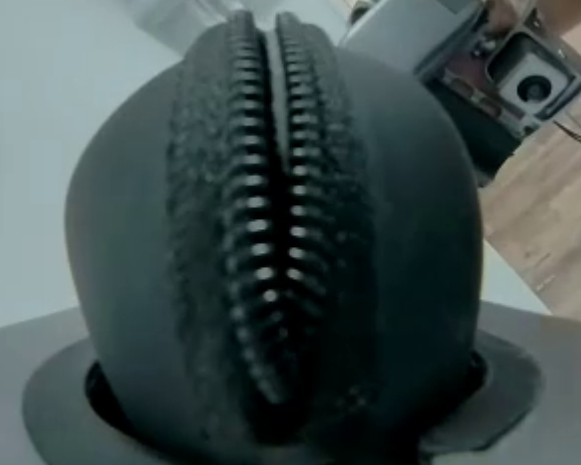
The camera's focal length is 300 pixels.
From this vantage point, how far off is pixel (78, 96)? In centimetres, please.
The camera sees pixel (78, 96) at a depth of 73.9 cm.

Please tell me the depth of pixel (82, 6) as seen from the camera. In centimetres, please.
Pixel (82, 6) has a depth from the camera of 97.4 cm.

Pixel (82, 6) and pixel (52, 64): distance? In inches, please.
The direct distance between pixel (82, 6) and pixel (52, 64) works out to 25.5 in.

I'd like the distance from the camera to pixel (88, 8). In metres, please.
From the lens, pixel (88, 8) is about 1.011 m away.

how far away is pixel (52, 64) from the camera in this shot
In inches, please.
Pixel (52, 64) lies at roughly 27.1 in from the camera.

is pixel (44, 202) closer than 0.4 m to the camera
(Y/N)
N

